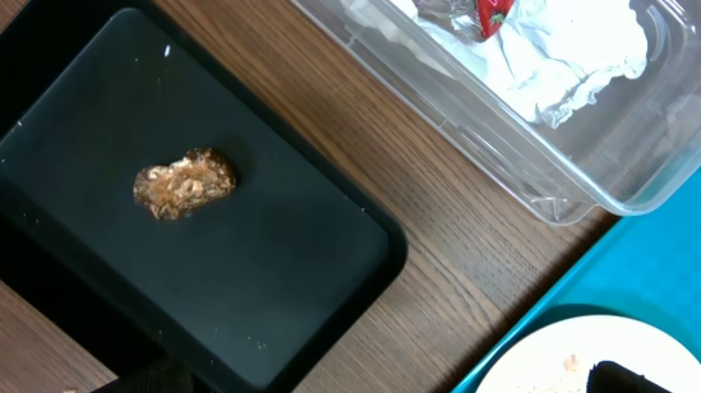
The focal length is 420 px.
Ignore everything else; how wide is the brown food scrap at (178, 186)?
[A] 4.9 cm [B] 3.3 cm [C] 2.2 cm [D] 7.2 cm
B

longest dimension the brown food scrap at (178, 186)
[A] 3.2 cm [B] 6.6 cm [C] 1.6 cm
B

